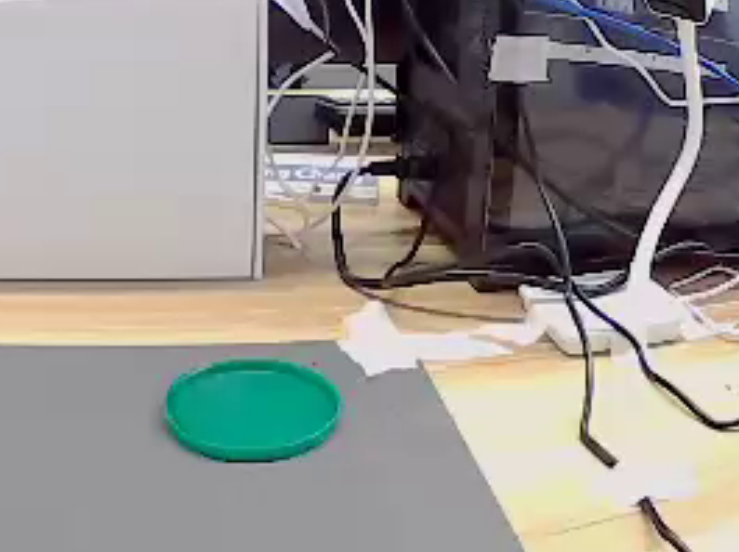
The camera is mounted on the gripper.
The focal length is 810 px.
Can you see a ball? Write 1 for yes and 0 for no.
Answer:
0
How far is the spot at pixel 450,90 from me, looking through this camera in inches? Number only.
Answer:
22.5
